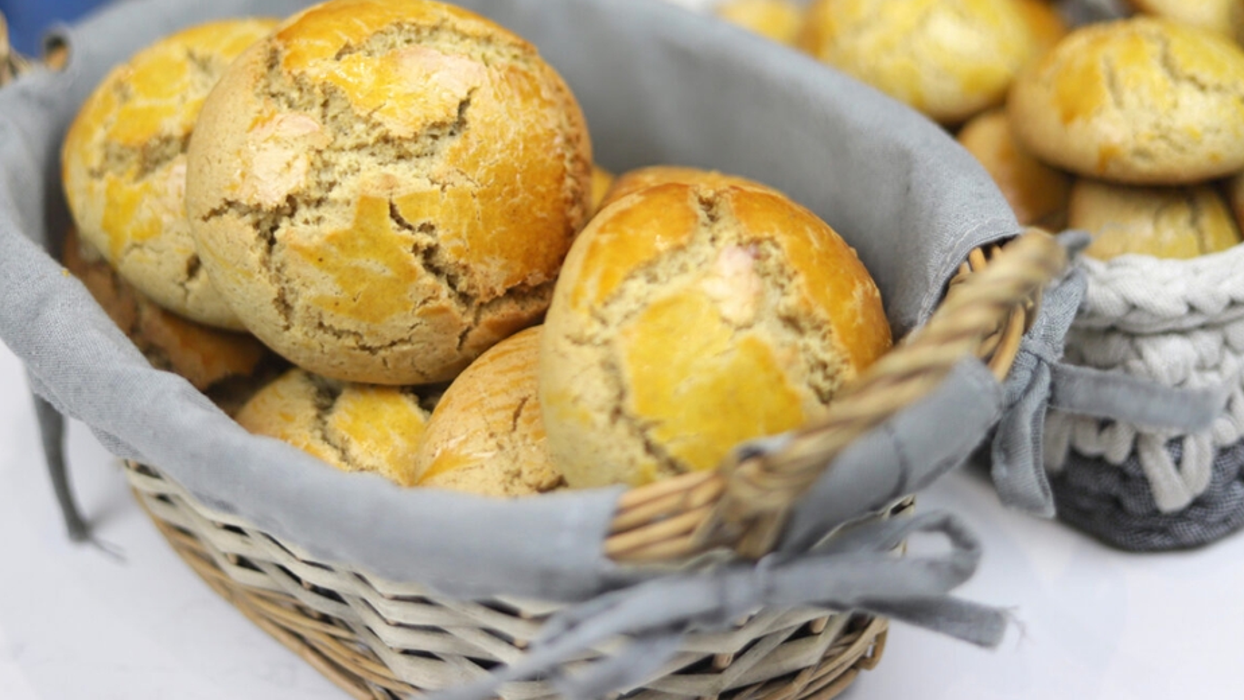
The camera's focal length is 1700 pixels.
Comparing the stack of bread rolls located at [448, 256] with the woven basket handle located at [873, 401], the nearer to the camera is the woven basket handle.
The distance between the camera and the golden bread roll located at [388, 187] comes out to 305 mm.
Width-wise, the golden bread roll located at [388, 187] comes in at 72 mm.
